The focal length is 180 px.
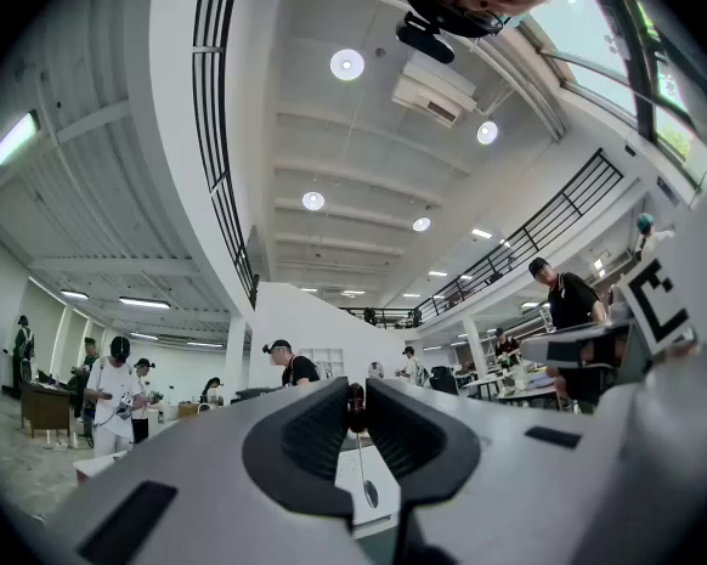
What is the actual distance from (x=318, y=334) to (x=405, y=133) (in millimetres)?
5902

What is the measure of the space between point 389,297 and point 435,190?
631.8 cm

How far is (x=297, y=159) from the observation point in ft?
15.254

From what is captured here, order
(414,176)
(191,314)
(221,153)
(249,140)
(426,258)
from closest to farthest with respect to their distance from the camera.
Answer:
(221,153) → (249,140) → (191,314) → (414,176) → (426,258)

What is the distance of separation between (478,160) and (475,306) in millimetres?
4795

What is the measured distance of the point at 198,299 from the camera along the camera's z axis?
3090mm

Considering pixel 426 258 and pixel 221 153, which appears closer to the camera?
pixel 221 153

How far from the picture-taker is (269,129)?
331.6 cm

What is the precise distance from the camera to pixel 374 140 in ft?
14.381

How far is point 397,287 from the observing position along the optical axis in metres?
9.800

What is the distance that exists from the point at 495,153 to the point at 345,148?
478.9 cm

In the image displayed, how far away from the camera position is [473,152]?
4.438 m

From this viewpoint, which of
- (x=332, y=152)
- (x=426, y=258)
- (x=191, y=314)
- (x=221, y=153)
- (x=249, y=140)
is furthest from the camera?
(x=426, y=258)

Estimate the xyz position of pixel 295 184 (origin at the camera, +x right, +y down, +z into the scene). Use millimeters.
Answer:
(-1873, -3204, 5424)

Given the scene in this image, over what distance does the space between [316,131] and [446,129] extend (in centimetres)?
356.4

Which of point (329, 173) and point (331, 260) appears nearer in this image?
point (329, 173)

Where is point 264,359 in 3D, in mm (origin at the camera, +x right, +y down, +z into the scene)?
(-2122, 1809, 3908)

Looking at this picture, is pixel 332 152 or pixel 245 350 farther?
pixel 245 350

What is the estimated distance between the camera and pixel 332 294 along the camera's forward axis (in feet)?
34.940

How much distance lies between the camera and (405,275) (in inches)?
360.88

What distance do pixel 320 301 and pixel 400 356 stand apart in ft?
9.438

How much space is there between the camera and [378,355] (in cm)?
485.5

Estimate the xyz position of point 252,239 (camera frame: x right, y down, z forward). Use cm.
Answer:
(-352.6, -149.3, 585.3)
